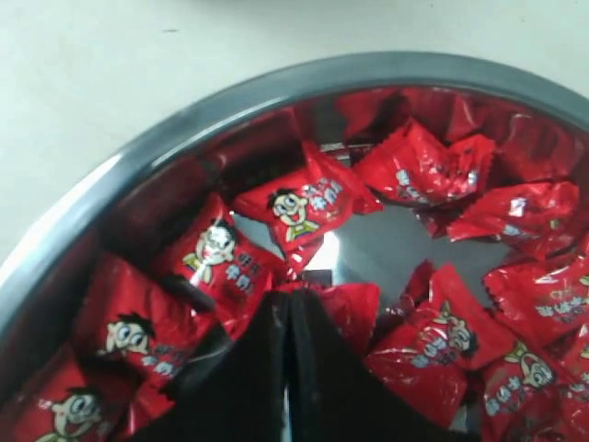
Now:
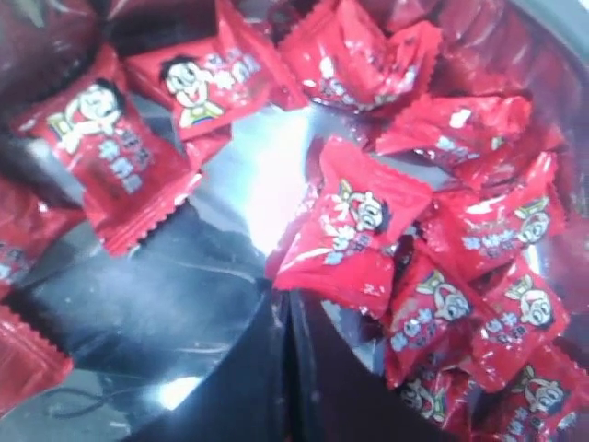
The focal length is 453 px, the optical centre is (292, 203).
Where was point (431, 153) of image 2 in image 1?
[497, 236]
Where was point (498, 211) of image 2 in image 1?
[564, 280]
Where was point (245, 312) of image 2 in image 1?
hidden
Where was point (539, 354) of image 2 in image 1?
out of view
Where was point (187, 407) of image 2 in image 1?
on the gripper
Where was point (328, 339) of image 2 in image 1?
on the gripper
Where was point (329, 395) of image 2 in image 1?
on the gripper
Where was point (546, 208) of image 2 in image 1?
out of view
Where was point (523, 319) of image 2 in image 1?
out of view
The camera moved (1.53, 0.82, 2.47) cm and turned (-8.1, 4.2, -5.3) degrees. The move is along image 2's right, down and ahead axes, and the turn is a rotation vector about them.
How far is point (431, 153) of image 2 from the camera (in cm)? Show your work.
In image 1: (497, 236)
Lens distortion: small
Without the rotation = (497, 236) rotated by (8.1, -4.2, 5.3) degrees = (457, 189)
Shift in y = 189 - 153 = 36 px
Pixels from centre = 189 - 203 = -14 px
Depth = (focal length * move down - pixels from centre * move ahead) / shift = (453 * 0.82 - (-14) * 2.47) / 36 = (371.46 - (-34.58)) / 36 = 406.04 / 36 = 11.3 cm
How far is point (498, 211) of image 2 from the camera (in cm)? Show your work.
In image 1: (564, 280)
Lens distortion: small
Without the rotation = (564, 280) rotated by (8.1, -4.2, 5.3) degrees = (512, 235)
Shift in y = 235 - 211 = 24 px
Pixels from centre = 235 - 203 = 32 px
Depth = (focal length * move down - pixels from centre * move ahead) / shift = (453 * 0.82 - 32 * 2.47) / 24 = (371.46 - 79.04) / 24 = 292.42 / 24 = 12.2 cm
